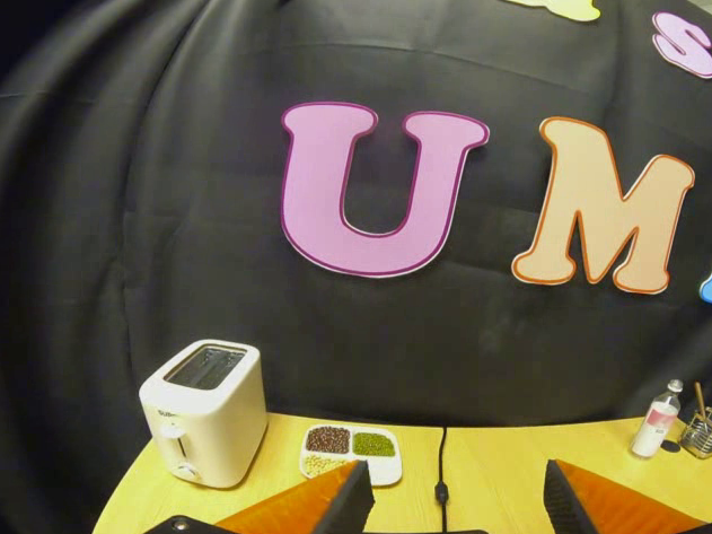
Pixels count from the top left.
(1) Distance, the stick @ [701, 401] to the white toaster @ [203, 412]?
A: 16 cm
B: 50 cm
C: 28 cm
D: 89 cm
Solution: D
(2) Tell which is farther away: the spot at pixel [692, 77] or the white toaster @ [203, 412].
A: the white toaster @ [203, 412]
B: the spot at pixel [692, 77]
Solution: B
(3) Now find how far the small bottle @ [658, 420] is from the spot at pixel [692, 77].
A: 82 cm
B: 129 cm
Solution: A
(4) The spot at pixel [585, 460] is how far from the camera?
A: 84 cm
B: 45 cm
C: 13 cm
D: 24 cm
Solution: B
(5) what is distance between the spot at pixel [333, 85] and the spot at pixel [196, 478]
A: 65 cm
B: 43 cm
C: 29 cm
D: 98 cm
Solution: A
(6) What's the range from the camera to the small bottle @ [658, 420]?
A: 25 cm
B: 64 cm
C: 40 cm
Solution: C
(7) Work out how much farther the spot at pixel [552, 168] lies from the camera than the spot at pixel [196, 478] does.
A: 10 cm
B: 4 cm
Solution: A
